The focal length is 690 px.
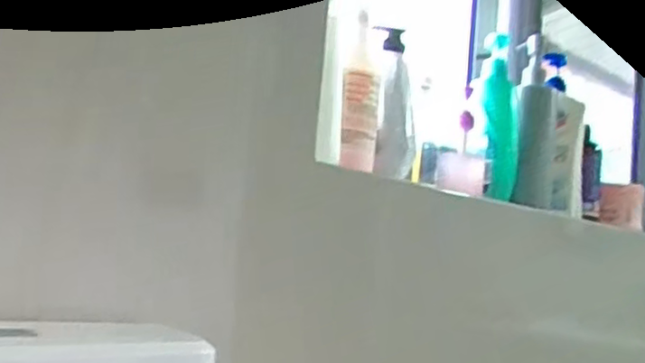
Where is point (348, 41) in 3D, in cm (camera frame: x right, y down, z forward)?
(3.3, -18.1, 89.0)

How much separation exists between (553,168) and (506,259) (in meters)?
0.17

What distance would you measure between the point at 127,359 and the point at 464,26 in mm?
760

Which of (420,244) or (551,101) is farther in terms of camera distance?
(551,101)

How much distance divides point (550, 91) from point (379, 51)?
1.005 feet

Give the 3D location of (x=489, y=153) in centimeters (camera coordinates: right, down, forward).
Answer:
(22.5, -3.8, 92.7)

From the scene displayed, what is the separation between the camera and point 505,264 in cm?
110.4

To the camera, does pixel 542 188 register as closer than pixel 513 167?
No

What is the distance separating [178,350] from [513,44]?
30.54 inches

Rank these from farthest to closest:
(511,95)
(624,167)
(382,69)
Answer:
(624,167), (511,95), (382,69)

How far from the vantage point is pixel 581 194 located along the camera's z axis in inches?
40.12

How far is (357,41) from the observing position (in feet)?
2.90

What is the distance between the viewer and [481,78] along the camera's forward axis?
991mm

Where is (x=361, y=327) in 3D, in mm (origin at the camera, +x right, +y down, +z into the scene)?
(43, 161, 758)

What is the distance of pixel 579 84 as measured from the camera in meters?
1.55

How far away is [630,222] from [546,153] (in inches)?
8.20

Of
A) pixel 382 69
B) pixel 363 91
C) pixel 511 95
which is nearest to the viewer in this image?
pixel 363 91

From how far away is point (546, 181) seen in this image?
3.402ft

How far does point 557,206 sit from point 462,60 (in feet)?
0.85

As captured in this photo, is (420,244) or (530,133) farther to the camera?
(530,133)

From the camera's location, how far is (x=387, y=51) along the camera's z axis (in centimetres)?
87.0

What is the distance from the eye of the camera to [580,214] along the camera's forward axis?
102.4 cm

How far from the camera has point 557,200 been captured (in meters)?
1.03
